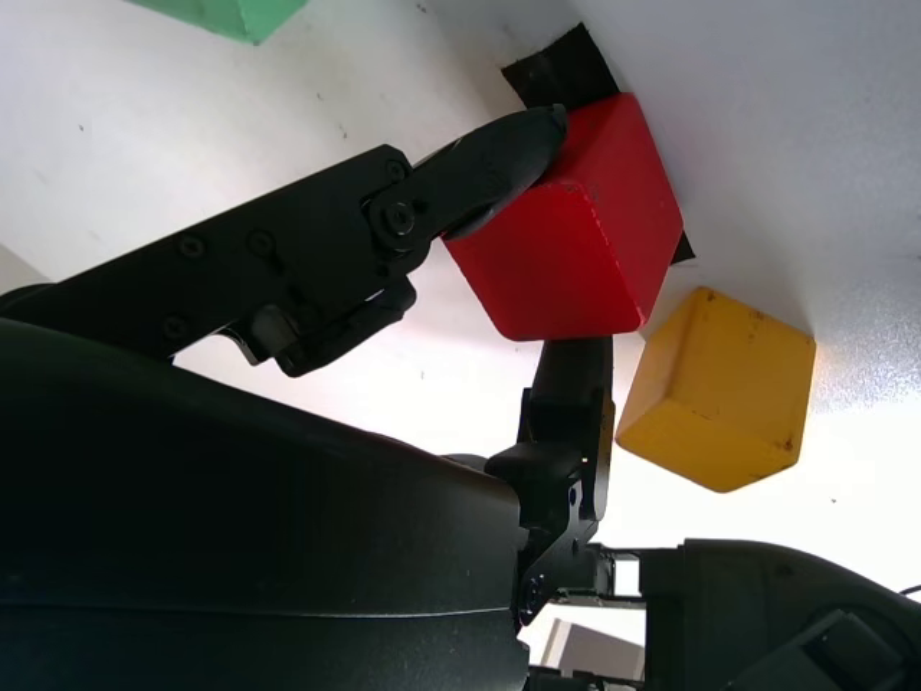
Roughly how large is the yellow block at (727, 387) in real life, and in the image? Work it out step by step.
Physical size ~ 6.4 cm
Opposite edges: (688, 477), (761, 312)
Size in pixels = sqrt((761 - 688)**2 + (477 - 312)**2) = 180 px
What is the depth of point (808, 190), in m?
0.156
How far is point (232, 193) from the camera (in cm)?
28.2
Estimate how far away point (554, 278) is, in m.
0.142
